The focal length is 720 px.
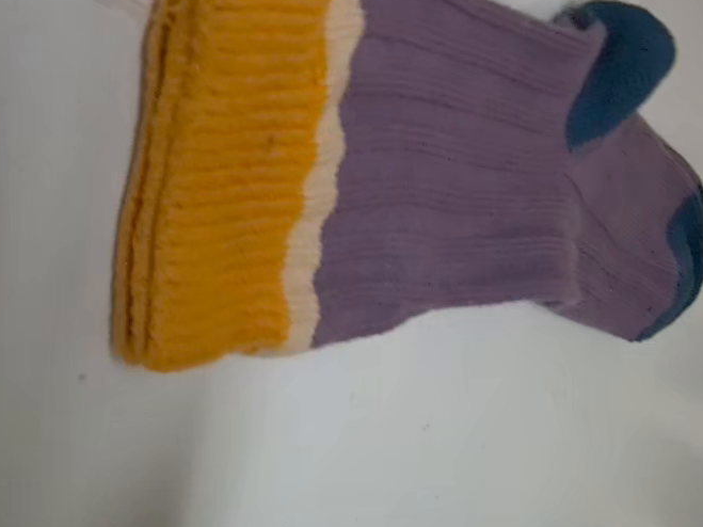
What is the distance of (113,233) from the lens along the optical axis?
0.138m

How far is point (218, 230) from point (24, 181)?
0.041m

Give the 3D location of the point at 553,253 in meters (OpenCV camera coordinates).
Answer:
(0.062, -0.004, 0.263)

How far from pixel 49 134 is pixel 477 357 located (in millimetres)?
188

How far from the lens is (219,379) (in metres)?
0.174

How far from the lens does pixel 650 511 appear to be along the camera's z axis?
0.517 metres

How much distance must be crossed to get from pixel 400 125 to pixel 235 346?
6.8cm

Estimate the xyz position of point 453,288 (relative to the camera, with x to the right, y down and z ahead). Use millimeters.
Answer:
(27, 6, 224)

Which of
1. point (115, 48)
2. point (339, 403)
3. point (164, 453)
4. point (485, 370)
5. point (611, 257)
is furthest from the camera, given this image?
point (611, 257)

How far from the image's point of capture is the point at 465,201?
0.714 feet

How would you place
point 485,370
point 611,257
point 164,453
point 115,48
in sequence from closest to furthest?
1. point 115,48
2. point 164,453
3. point 485,370
4. point 611,257

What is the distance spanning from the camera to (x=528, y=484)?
0.347 meters

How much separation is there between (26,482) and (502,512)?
23.9cm

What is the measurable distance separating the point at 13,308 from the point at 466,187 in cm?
13.4

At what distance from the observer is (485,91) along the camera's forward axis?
0.211 m

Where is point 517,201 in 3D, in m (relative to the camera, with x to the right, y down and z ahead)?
(0.047, -0.019, 0.239)

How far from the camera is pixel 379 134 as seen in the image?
180mm

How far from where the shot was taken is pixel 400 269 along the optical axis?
202mm

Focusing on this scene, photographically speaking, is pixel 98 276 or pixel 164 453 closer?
pixel 98 276

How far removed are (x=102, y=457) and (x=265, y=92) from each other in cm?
8.1

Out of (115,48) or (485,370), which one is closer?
(115,48)

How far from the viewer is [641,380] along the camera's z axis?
42.9cm

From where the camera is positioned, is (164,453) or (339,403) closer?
(164,453)
